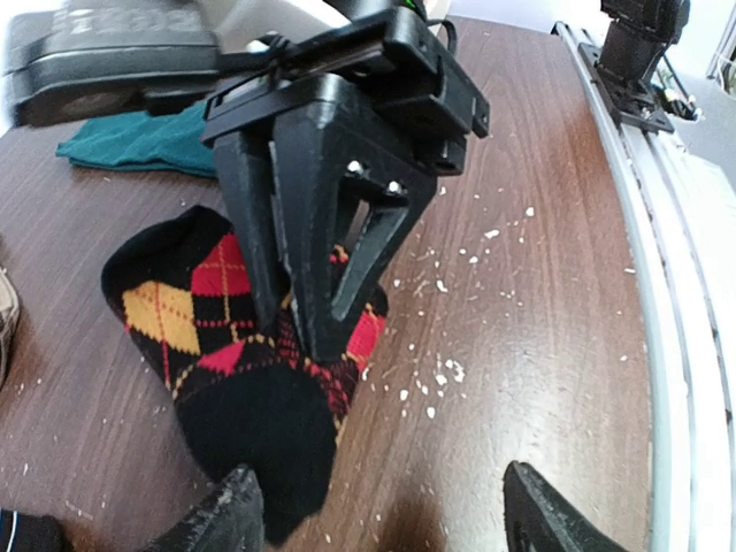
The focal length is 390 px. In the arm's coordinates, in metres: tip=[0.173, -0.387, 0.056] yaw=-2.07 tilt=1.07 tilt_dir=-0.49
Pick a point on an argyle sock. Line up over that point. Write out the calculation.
Argyle sock: pixel (257, 405)
Where the gripper would land: (384, 498)
Offset right in the image ≈ -0.035 m
Offset up in the image ≈ 0.020 m
Image right, in the arm's axes = (cos(yaw), sin(yaw)) = (cos(-2.07), sin(-2.07)) = (-0.479, -0.878)
Image up, in the arm's axes = (-sin(yaw), cos(yaw)) = (0.878, -0.479)
Move = offset right × image right + offset up × image up = -0.035 × (-0.479, -0.878) + 0.020 × (0.878, -0.479) = (0.034, 0.021) m
Goal = tip + move = (0.173, -0.387) + (0.034, 0.021) = (0.207, -0.366) m
Distance to move = √(0.034² + 0.021²) = 0.040 m
Lined up before the move (within 0.02 m)? 0.040 ≥ 0.02, so no
